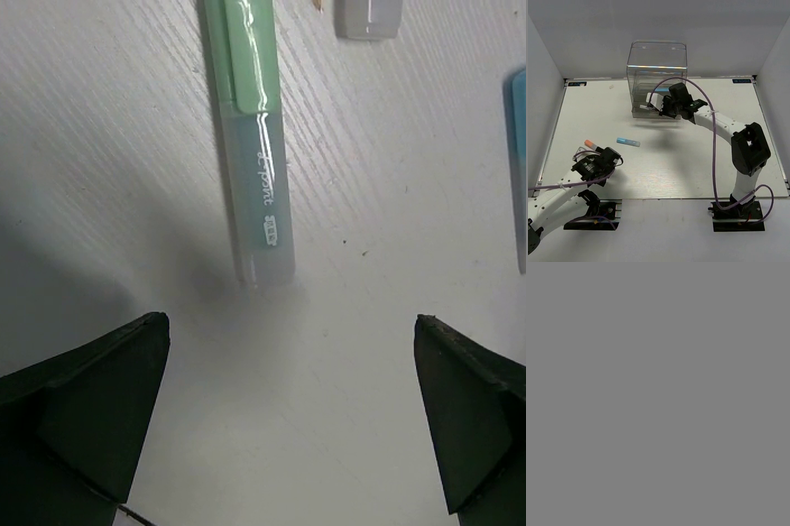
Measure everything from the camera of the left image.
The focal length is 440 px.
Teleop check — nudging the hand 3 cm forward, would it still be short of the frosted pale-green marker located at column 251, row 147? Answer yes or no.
yes

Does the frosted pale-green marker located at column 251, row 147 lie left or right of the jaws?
Looks like left.

